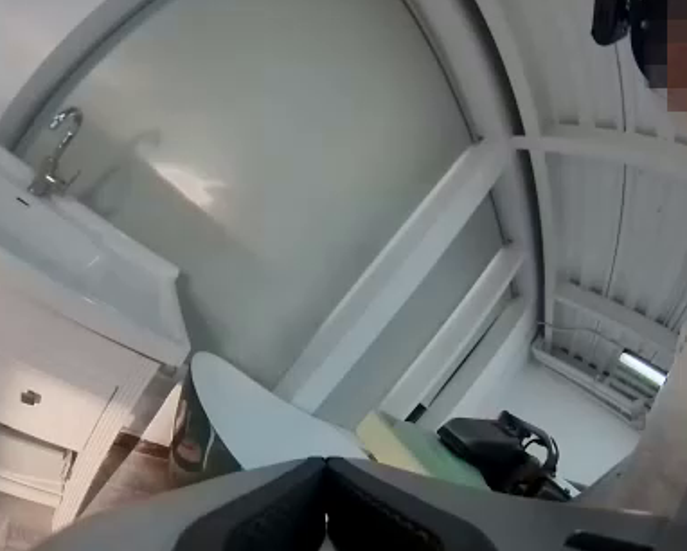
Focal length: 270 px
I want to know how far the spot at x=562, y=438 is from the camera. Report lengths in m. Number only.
2.84
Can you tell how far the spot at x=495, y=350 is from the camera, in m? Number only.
2.69
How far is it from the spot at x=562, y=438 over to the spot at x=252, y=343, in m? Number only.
4.33
